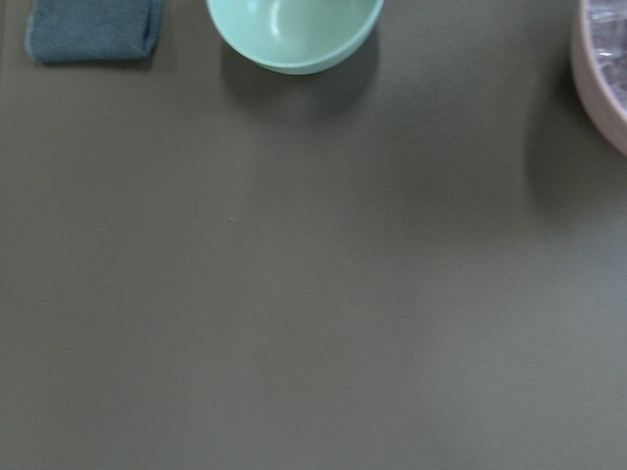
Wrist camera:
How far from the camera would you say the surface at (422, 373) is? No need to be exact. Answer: Approximately 14 inches
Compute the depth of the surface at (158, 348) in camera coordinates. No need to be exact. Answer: Approximately 15 inches
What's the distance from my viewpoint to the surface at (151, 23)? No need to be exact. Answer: Approximately 16 inches
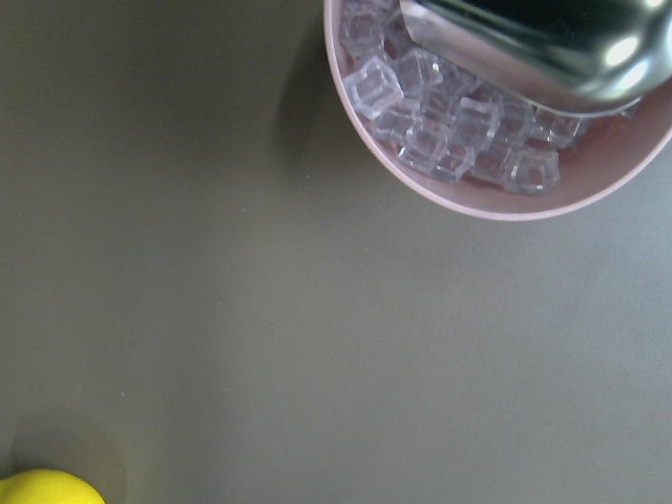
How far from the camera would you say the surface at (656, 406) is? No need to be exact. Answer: Approximately 16 inches
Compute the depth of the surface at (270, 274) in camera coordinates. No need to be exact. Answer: Approximately 14 inches
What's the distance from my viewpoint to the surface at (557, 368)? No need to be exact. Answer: Approximately 15 inches
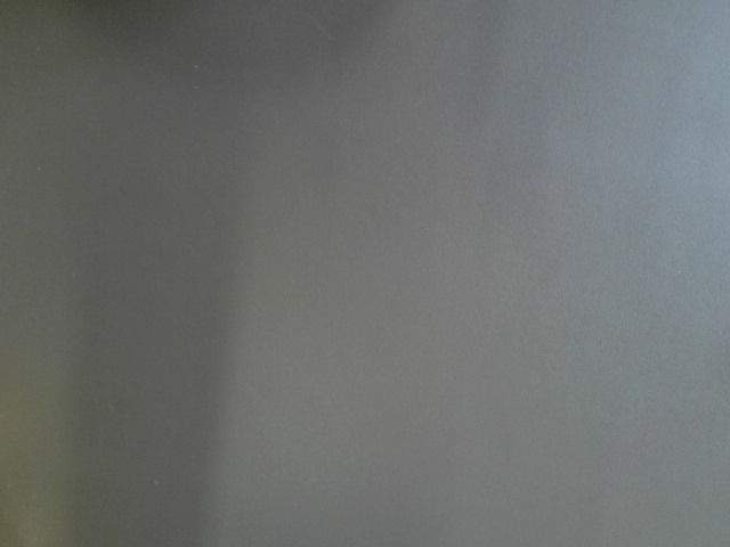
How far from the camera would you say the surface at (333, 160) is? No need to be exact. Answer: Approximately 12 inches
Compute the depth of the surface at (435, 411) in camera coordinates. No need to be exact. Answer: Approximately 13 inches
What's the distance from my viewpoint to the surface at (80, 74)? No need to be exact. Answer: Approximately 12 inches
